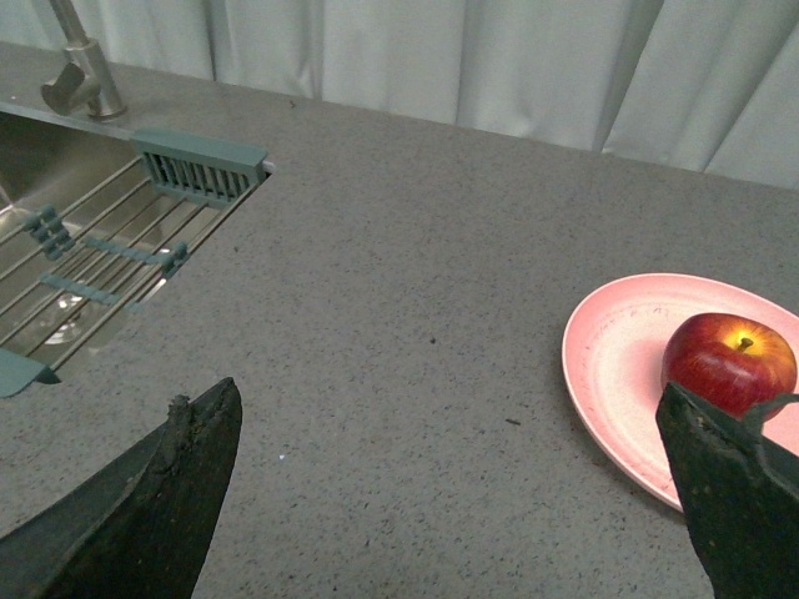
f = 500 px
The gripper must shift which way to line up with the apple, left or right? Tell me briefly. My answer: right.
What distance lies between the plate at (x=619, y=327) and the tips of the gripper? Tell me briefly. 37.1 cm away.
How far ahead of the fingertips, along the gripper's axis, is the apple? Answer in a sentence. The apple is 18.0 cm ahead.
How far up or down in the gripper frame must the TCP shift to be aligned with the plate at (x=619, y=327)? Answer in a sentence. Go 16.2 cm down.
